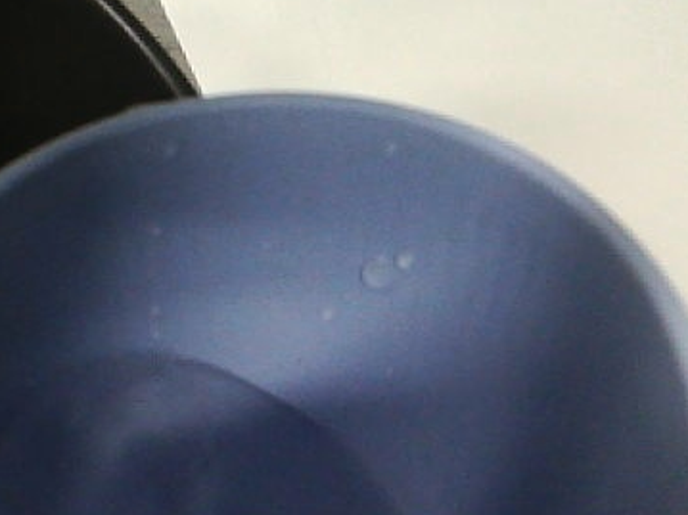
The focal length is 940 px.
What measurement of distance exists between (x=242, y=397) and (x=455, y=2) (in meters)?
0.300

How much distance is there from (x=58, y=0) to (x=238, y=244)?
0.124 m

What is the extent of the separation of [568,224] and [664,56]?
27.4 centimetres

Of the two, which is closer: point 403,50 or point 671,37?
point 671,37

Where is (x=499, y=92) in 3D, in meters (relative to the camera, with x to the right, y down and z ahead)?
(0.065, -0.069, 0.402)

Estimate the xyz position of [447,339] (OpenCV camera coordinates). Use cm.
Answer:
(1.4, 1.1, 13.1)

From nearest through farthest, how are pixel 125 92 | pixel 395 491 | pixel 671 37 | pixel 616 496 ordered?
pixel 616 496 → pixel 395 491 → pixel 125 92 → pixel 671 37

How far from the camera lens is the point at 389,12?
1.392 ft

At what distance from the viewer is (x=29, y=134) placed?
0.251 meters

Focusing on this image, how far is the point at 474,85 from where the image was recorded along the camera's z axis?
40.7cm

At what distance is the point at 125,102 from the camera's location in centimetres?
23.7

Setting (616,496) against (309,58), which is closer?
(616,496)

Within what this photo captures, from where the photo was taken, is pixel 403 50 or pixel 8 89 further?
pixel 403 50

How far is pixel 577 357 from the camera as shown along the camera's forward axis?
0.365ft

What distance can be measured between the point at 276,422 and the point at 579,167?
271 millimetres

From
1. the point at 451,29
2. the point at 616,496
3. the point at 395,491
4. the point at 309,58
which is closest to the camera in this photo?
the point at 616,496

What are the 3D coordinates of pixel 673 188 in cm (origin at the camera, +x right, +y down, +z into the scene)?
(12.5, -2.6, 36.9)

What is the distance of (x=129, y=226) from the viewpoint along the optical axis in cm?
12.2

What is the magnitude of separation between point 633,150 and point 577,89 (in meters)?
0.033

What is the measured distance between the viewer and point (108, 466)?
0.425 feet

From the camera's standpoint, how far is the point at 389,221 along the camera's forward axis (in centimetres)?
13.6

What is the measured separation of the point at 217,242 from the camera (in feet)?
0.433

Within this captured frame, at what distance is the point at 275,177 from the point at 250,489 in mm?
50
